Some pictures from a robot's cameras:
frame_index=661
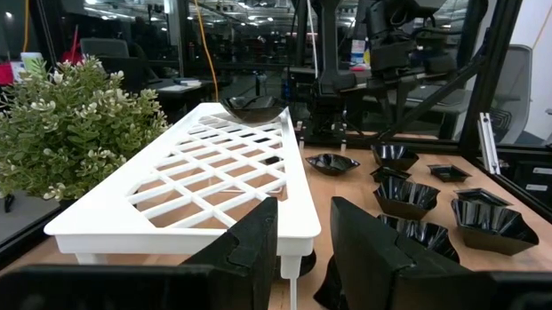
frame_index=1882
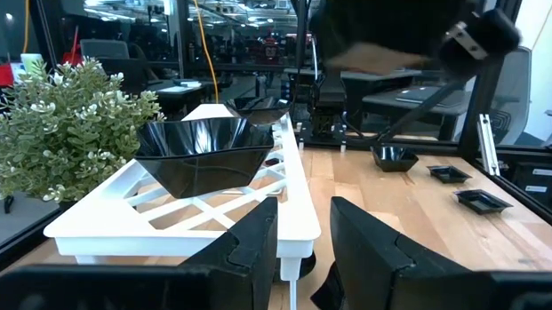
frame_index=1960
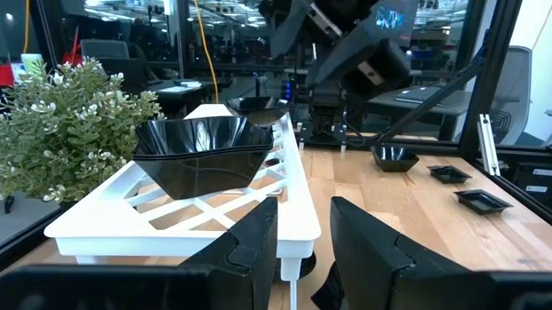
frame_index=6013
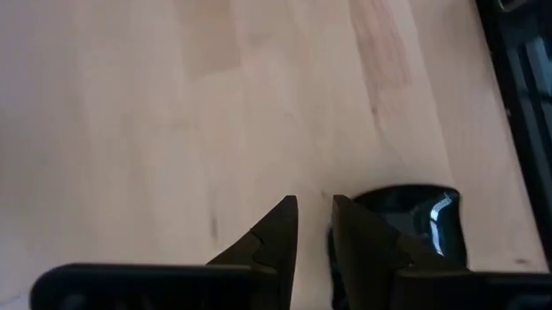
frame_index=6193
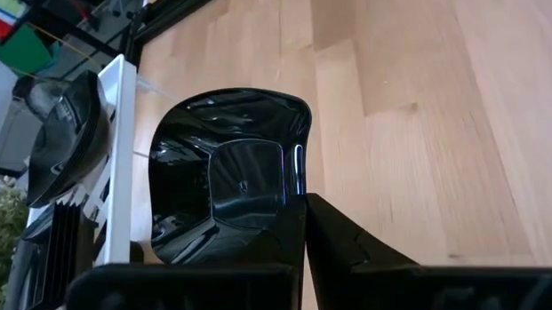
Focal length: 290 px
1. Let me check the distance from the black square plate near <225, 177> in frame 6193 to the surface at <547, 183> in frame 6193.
A straight line from the black square plate near <225, 177> in frame 6193 to the surface at <547, 183> in frame 6193 would be 21.3 centimetres long.
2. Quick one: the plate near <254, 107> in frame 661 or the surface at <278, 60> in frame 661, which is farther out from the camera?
Of the surface at <278, 60> in frame 661 and the plate near <254, 107> in frame 661, the one farther from the camera is the surface at <278, 60> in frame 661.
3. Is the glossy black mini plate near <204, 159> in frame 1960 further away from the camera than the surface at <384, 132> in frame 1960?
nope
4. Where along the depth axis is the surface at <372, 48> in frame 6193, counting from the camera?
The depth of the surface at <372, 48> in frame 6193 is 29.7 centimetres.
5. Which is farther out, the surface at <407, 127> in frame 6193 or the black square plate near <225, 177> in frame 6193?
Of the pair the surface at <407, 127> in frame 6193 and the black square plate near <225, 177> in frame 6193, the one farther out is the surface at <407, 127> in frame 6193.
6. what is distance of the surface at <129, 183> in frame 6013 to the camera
The surface at <129, 183> in frame 6013 lies at roughly 23.7 centimetres from the camera.
